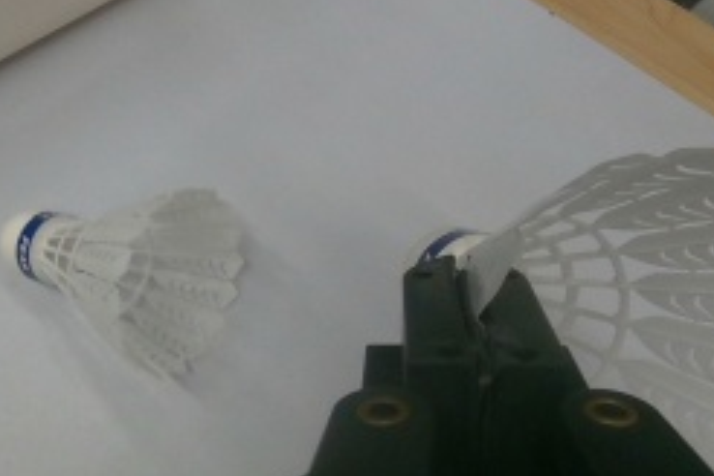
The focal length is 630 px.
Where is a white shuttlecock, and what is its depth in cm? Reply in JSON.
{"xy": [172, 282], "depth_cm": 23.7}
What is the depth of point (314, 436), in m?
0.221
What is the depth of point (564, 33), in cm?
33.7
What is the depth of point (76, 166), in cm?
26.1
